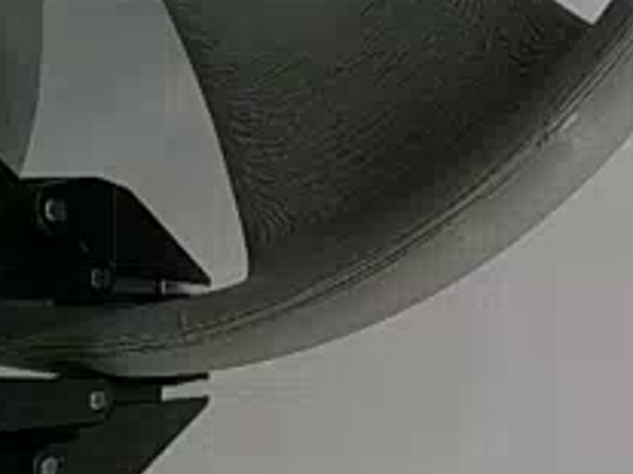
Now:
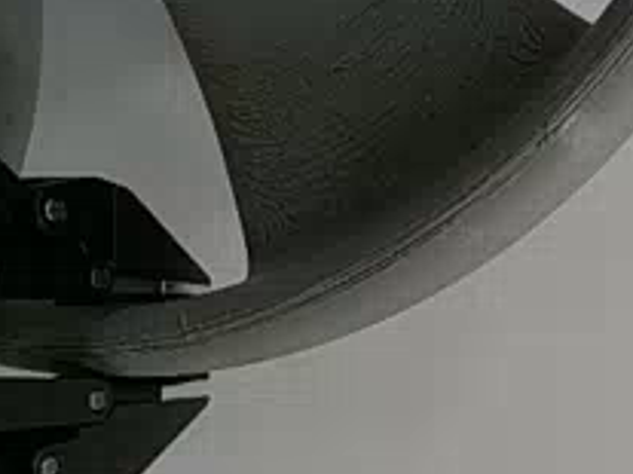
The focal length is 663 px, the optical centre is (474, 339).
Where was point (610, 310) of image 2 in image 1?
[622, 297]
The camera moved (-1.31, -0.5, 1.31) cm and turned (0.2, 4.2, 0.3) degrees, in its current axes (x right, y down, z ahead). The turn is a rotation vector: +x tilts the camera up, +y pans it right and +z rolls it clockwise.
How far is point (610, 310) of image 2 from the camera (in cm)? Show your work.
In image 1: (622, 297)
Lens distortion: small
Without the rotation = (622, 297) rotated by (-0.2, -4.2, -0.3) degrees = (571, 299)
Disparity in x = 571 − 610 = -39 px
Pixels from centre = 571 − 474 = 97 px
Depth = (focal length × move right − pixels from centre × move ahead) ÷ disparity = (663 × (-1.31) − 97 × 1.31) ÷ (-39) = (-868.53 − 127.07) ÷ (-39) = -995.6 ÷ (-39) = 25.5 cm
